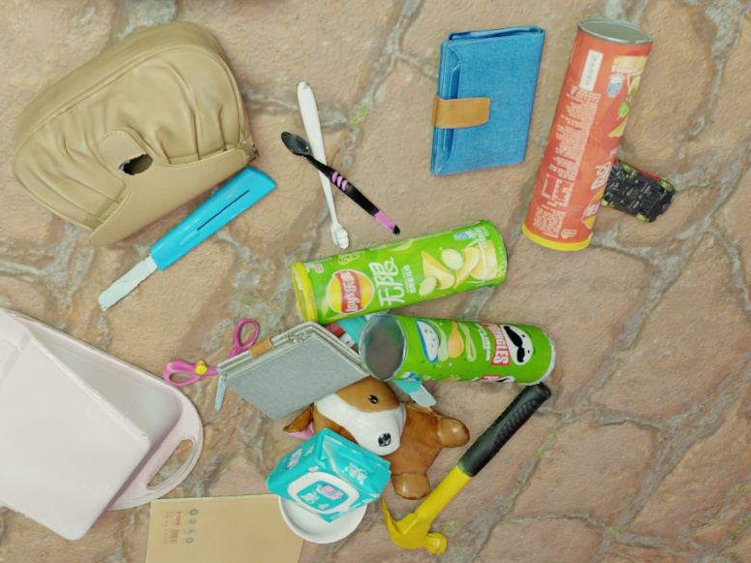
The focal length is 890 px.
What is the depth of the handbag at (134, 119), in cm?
75.9
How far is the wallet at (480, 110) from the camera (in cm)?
84.4
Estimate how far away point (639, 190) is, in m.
0.93
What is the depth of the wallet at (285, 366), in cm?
93.6
